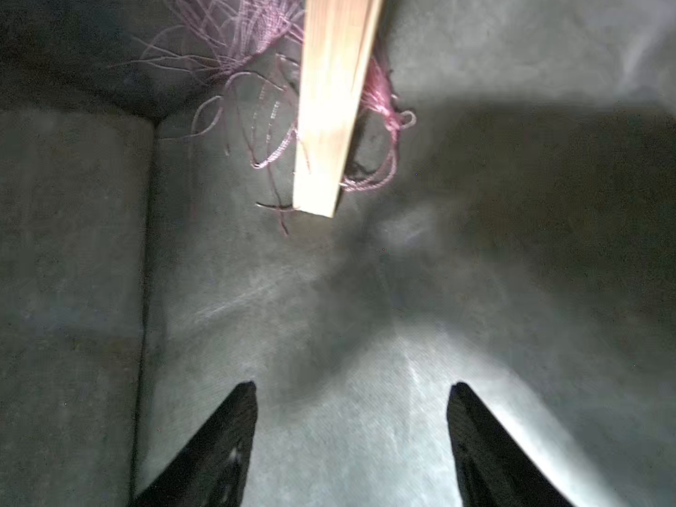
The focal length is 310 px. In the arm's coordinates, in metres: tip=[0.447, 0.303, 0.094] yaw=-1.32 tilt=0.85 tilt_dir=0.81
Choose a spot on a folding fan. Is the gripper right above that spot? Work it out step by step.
Folding fan: pixel (335, 82)
Where the gripper would land: (429, 365)
Gap right in the picture ≈ -0.015 m
Gap up in the picture ≈ 0.114 m
Picture right, in the arm's axes = (cos(yaw), sin(yaw)) = (cos(-1.32), sin(-1.32)) = (0.248, -0.969)
Picture up, in the arm's axes = (-sin(yaw), cos(yaw)) = (0.969, 0.248)
Move = gap right × picture right + gap up × picture up = -0.015 × (0.248, -0.969) + 0.114 × (0.969, 0.248) = (0.107, 0.043) m
Goal = tip + move = (0.447, 0.303) + (0.107, 0.043) = (0.554, 0.346) m
Distance to move = √(0.107² + 0.043²) = 0.115 m
Lined up (within 0.02 m)? 0.115 ≥ 0.02, so no
